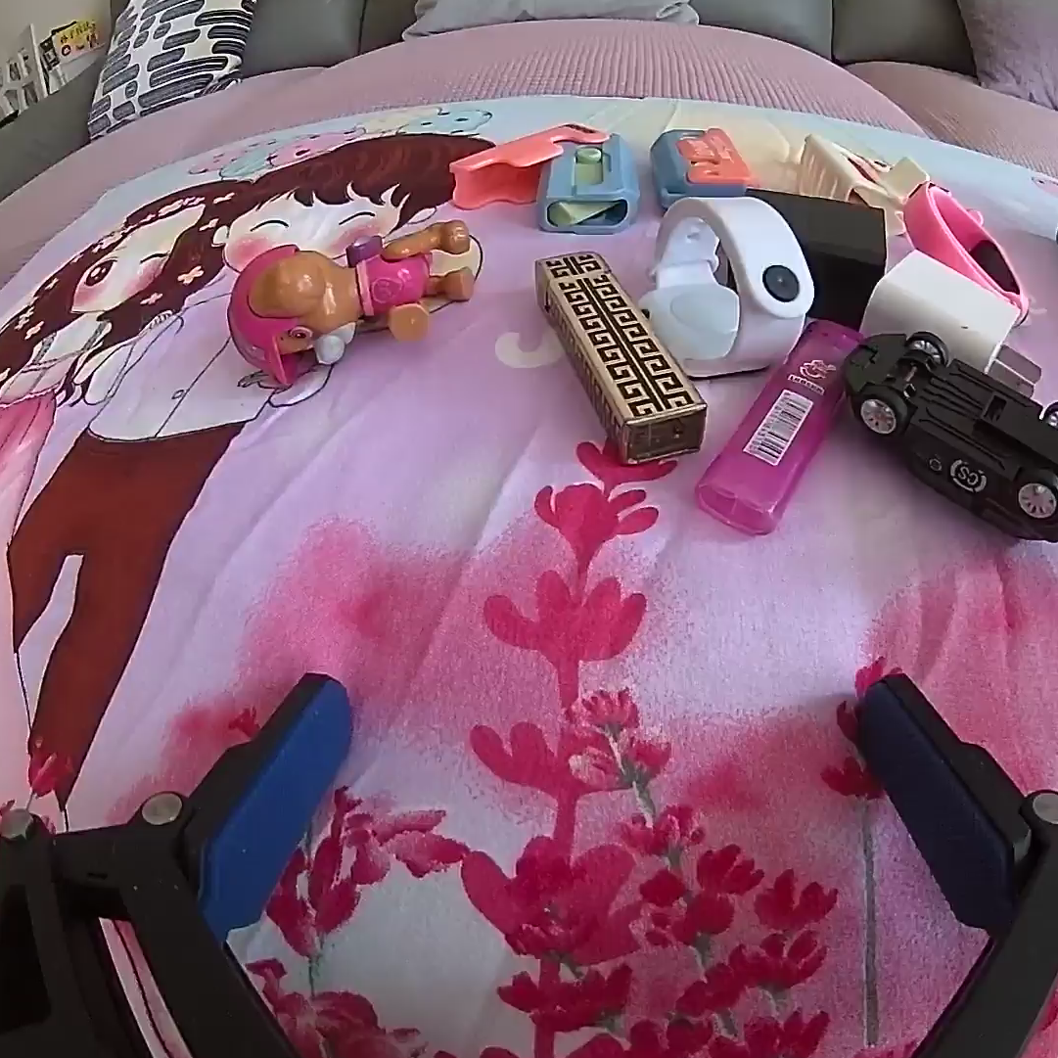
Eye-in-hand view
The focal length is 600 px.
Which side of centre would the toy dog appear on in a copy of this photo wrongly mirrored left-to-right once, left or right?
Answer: right
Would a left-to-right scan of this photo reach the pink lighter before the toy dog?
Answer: no
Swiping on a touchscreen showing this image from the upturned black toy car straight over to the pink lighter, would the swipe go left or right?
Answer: left
